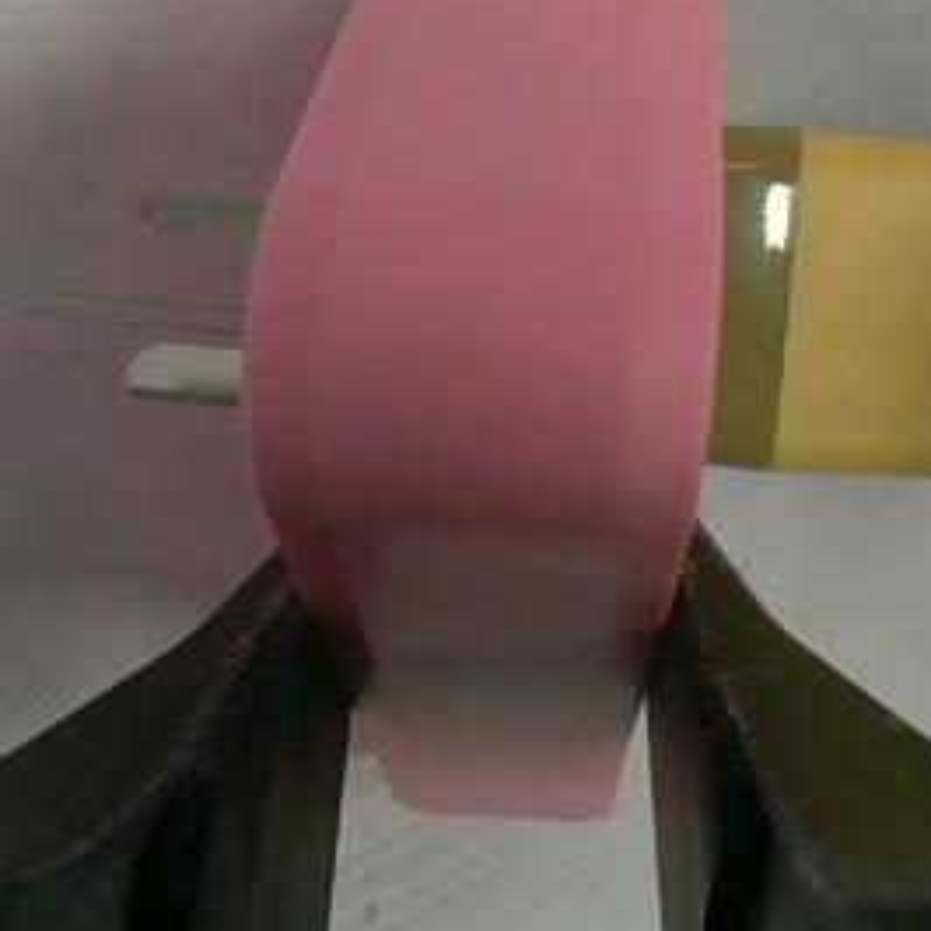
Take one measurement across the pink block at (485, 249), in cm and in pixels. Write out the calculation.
Real size: about 3.1 cm
Edges: (264, 234), (718, 266)
Size in pixels = sqrt((718 - 264)^2 + (266 - 234)^2) = 455 px
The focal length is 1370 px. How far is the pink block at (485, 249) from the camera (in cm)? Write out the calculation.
Depth = focal length * real size / size in pixels = 1370 * 3.1 / 455 = 9.3 cm
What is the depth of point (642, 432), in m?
0.091
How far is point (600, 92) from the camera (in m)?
0.100
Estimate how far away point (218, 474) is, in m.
0.181
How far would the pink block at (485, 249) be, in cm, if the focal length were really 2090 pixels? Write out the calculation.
Depth = focal length * real size / size in pixels = 2090 * 3.1 / 455 = 14.2 cm
